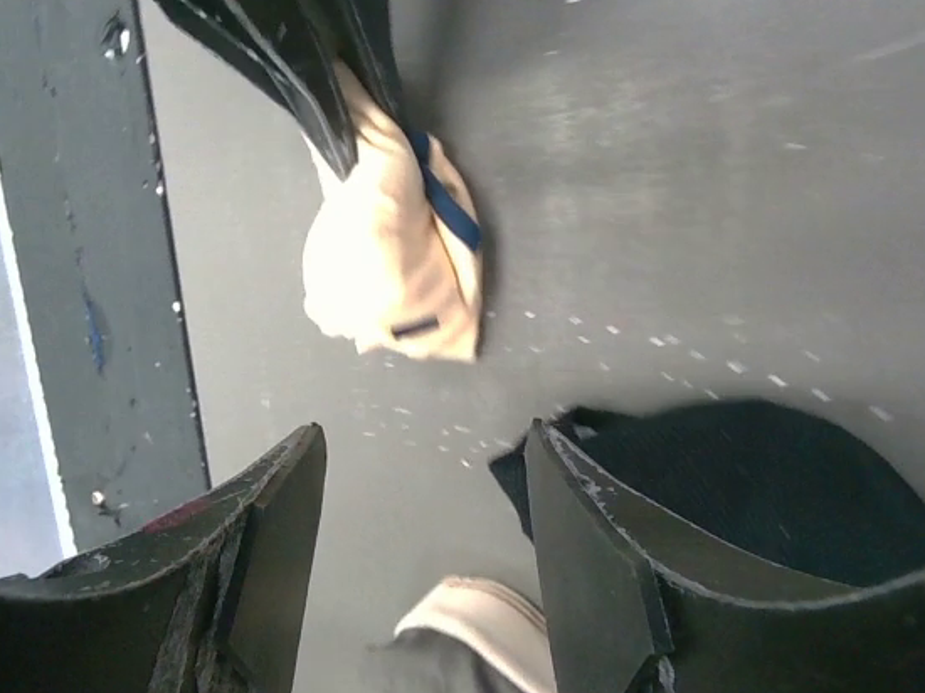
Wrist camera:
Q1. Where's the black garment @ (x=739, y=466) relative to the claw, left or right? Tell me briefly.
A1. The black garment @ (x=739, y=466) is positioned to the gripper's right.

Q2. How far ahead of the fingertips is the black garment @ (x=739, y=466), measured along the gripper's pointing direction? Use a full sentence.
A2. The black garment @ (x=739, y=466) lies ahead of the gripper tips, along the gripper axis, by 16 millimeters.

